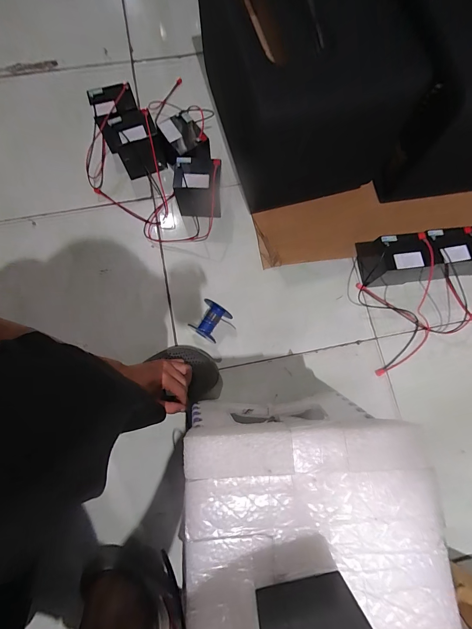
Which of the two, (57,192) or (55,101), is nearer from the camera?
(55,101)

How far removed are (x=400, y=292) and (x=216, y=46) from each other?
74.1cm

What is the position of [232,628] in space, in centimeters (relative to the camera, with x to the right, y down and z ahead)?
(-0.3, 24.1, 23.2)

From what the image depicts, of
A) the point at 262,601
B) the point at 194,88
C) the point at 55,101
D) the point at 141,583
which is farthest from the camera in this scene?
the point at 194,88

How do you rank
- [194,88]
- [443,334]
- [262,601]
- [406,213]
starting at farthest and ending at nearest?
1. [194,88]
2. [406,213]
3. [443,334]
4. [262,601]

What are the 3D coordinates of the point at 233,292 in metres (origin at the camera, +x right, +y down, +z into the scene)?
(-0.005, -0.045, 0.626)

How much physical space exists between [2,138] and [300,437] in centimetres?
109.6

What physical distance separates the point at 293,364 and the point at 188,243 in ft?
1.094

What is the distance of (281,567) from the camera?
0.243 metres

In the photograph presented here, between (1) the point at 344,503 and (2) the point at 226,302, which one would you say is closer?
(1) the point at 344,503

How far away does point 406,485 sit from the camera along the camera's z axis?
25.4cm

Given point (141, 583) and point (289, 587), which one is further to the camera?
point (141, 583)

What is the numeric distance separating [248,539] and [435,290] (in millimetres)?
610

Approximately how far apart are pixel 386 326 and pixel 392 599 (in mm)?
461

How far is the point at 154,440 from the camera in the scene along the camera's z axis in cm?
55.7

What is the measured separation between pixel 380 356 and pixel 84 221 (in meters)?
0.672

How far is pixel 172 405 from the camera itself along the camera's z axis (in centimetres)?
49.5

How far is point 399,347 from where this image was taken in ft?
1.979

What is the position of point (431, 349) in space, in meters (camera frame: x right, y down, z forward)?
(0.389, 0.070, 0.600)

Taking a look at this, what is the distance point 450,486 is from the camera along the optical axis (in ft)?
1.775

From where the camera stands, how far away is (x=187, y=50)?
0.724 metres

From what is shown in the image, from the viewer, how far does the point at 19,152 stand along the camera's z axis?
2.863ft

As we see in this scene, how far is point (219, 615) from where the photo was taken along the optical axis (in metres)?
0.232
